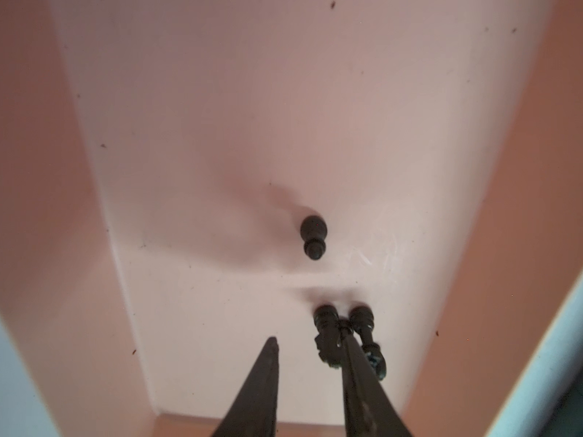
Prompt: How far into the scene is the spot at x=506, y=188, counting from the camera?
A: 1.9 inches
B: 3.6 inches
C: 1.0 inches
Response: B

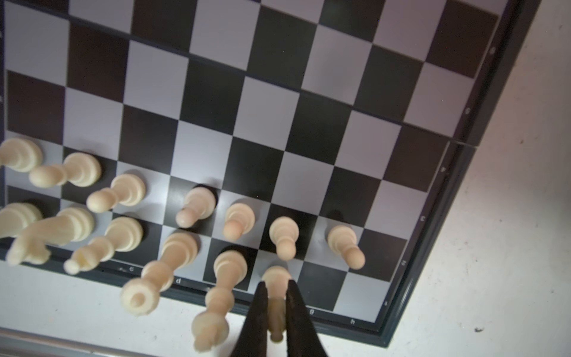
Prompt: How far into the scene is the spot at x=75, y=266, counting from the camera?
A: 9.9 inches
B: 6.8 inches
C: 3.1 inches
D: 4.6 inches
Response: C

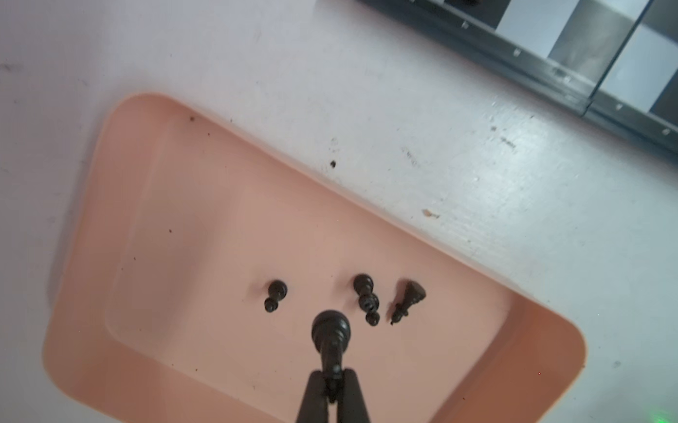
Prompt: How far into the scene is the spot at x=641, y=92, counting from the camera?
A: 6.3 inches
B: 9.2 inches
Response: A

